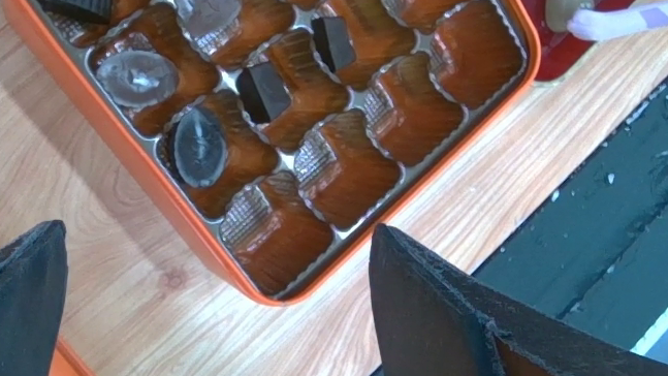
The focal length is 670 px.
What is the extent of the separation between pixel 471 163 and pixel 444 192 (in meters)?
0.023

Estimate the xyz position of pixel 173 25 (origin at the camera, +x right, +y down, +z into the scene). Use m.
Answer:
(-0.065, -0.066, 0.262)

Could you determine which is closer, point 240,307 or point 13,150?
point 13,150

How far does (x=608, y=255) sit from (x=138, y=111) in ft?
1.001

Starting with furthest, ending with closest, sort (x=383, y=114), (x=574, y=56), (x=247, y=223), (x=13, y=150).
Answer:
(x=574, y=56) > (x=383, y=114) > (x=247, y=223) > (x=13, y=150)

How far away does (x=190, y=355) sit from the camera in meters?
0.325

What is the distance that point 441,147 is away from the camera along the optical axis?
320 millimetres

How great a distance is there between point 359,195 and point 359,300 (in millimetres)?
77

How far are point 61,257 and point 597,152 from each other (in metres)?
0.373

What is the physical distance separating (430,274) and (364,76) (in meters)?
0.206

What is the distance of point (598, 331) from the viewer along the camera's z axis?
0.442 meters

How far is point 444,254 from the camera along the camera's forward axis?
391 mm

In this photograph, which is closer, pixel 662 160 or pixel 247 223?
pixel 247 223

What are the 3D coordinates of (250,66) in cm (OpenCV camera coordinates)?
(-3.8, -5.4, 29.3)

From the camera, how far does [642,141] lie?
452 mm

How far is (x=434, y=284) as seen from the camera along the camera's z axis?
0.358 ft

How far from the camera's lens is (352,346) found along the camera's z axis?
36.8 cm

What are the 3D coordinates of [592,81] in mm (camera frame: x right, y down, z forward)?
(152, -65, 430)

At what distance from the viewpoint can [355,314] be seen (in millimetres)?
367

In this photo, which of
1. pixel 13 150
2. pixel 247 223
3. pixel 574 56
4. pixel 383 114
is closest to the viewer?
pixel 13 150

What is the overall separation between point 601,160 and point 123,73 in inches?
11.77

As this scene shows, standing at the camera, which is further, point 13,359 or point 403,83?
point 403,83

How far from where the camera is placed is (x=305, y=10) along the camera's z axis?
28.6cm
